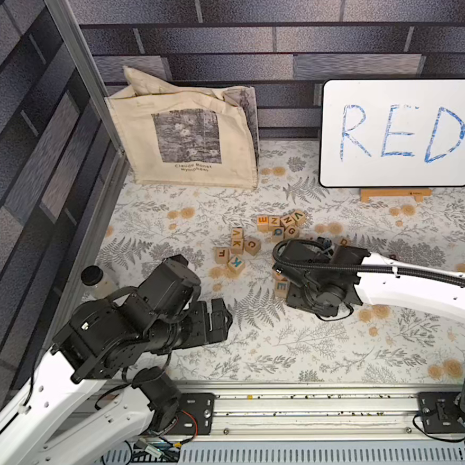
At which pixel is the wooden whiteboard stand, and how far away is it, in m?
(365, 194), 1.068 m
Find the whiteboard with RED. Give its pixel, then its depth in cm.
(410, 131), 98.4 cm
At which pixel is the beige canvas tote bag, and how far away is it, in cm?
(167, 132), 100.8 cm
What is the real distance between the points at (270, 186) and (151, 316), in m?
0.661
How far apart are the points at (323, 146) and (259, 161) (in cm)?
26.3
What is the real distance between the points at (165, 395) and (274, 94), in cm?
80.8
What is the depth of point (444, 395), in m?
0.769
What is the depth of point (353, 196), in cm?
109.6
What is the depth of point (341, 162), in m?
1.020
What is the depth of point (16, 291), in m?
0.793
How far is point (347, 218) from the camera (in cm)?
104.9
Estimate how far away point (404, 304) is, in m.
0.532
